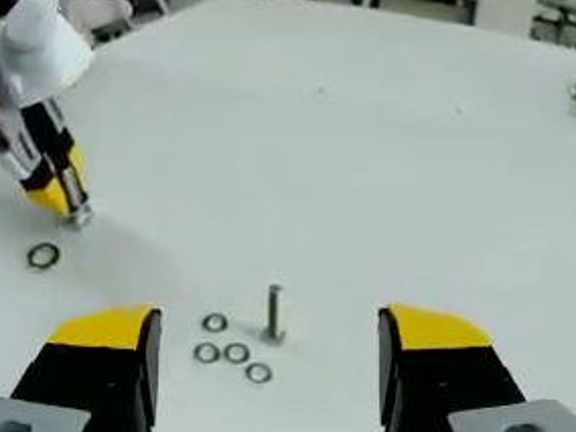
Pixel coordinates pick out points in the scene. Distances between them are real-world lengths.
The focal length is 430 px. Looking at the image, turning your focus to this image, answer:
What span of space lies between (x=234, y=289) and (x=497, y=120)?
0.485m

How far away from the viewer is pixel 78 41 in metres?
0.268

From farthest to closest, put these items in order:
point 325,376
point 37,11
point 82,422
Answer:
point 325,376
point 37,11
point 82,422

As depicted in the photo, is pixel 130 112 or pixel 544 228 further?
pixel 130 112

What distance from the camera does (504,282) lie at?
1.180ft

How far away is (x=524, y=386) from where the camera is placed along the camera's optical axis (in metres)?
0.279

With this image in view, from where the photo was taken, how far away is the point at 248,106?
602mm

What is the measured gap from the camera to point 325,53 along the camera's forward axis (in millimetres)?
782

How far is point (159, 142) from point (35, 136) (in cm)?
19.9

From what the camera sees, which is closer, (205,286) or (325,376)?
(325,376)

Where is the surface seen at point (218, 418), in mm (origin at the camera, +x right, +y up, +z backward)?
(-43, -139, -265)

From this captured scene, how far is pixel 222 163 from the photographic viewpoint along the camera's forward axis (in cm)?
49.1

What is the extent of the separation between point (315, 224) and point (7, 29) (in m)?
0.317

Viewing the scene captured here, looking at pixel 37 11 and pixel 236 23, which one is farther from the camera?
pixel 236 23

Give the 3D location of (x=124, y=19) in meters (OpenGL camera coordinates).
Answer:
(-0.926, 1.089, -2.114)

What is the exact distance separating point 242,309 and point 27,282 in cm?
19.2

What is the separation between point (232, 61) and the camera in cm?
73.1

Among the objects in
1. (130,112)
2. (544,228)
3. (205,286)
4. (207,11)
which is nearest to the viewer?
(205,286)

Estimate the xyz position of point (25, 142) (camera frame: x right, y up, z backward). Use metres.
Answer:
(-0.212, 0.050, -0.298)

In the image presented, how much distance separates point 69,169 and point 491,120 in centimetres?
57.7

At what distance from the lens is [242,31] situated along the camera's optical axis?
88.5 cm

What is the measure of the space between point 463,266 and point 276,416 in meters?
0.217

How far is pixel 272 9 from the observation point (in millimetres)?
1051
